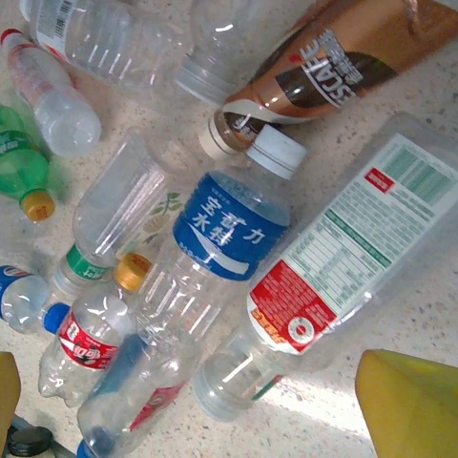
**If this picture were projected onto a translucent screen, which side would the green bottle near [14, 166] be on for someone watching from behind it: left or right?**
right

**Suppose a hand presses on the camera-view left side of the white-labelled bottle near [68, 121] and shoves it sideways; will the white-labelled bottle near [68, 121] go away from the gripper or toward the gripper?**
toward the gripper

**Suppose a light puff of air blows the green bottle near [14, 166] slightly toward the camera's left. Do the green bottle near [14, 166] and the brown Nescafe bottle near [347, 47] end up further apart or closer together?**
further apart

**If the photo were flipped upside down, which of the brown Nescafe bottle near [347, 47] or the green bottle near [14, 166] would end up nearer the bottom edge?**
the brown Nescafe bottle

**Which side should I shove the brown Nescafe bottle near [347, 47] from, left or right, so it slides out of the frame across the closer side edge?**
left

**If a function returns true when its first argument is nearer the camera, does `check(the green bottle near [14, 166], the brown Nescafe bottle near [347, 47])` return true?**
no

